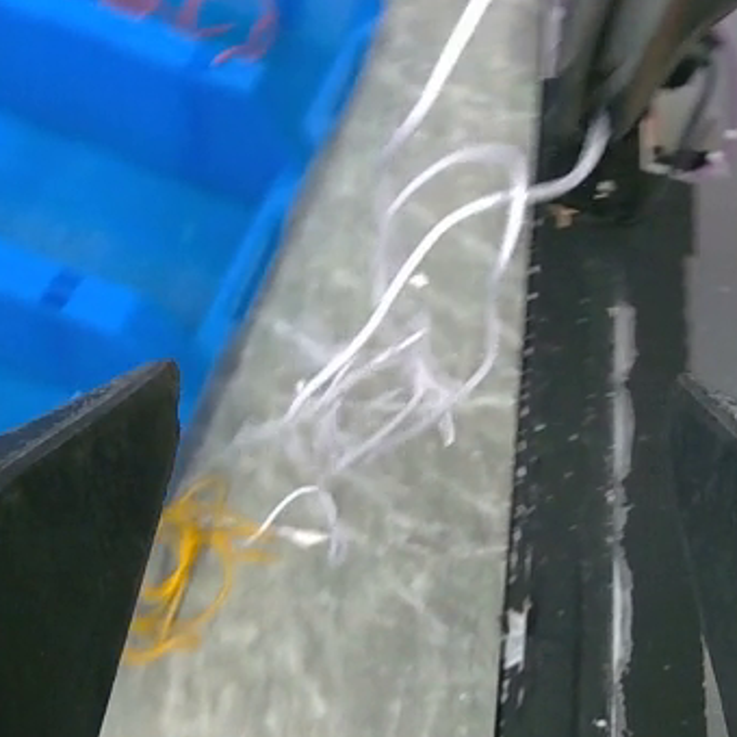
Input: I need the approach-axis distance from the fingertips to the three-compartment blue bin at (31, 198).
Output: 286 millimetres
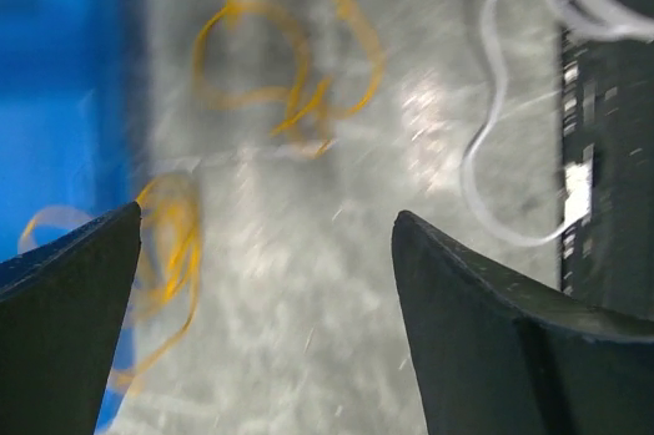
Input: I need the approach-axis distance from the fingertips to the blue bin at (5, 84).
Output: 28 millimetres
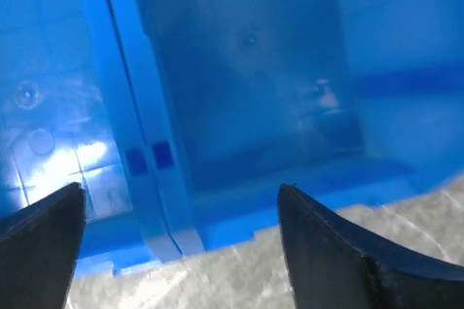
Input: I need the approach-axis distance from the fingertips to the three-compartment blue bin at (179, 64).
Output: 123 millimetres
